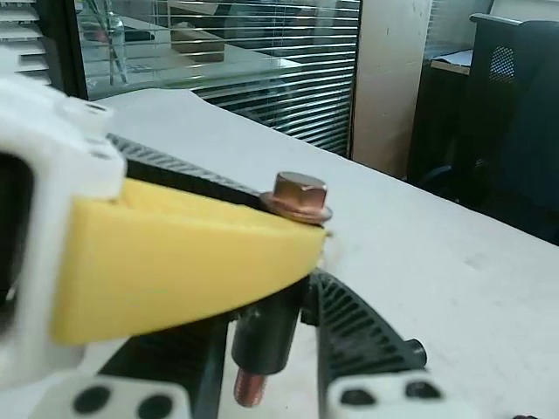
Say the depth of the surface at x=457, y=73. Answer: 1.686 m
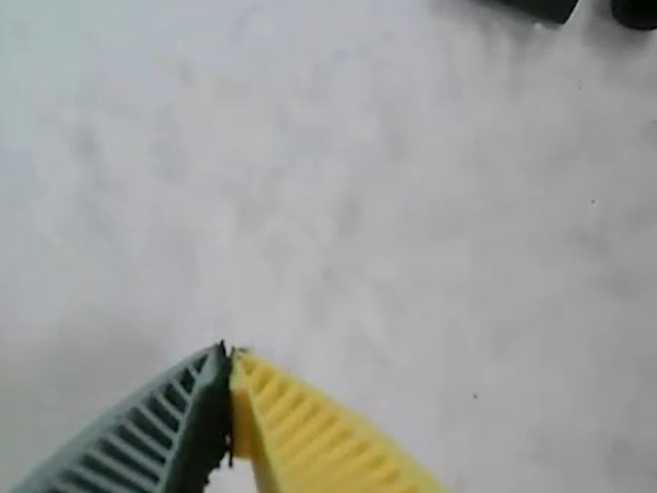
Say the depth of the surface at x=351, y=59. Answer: 0.193 m
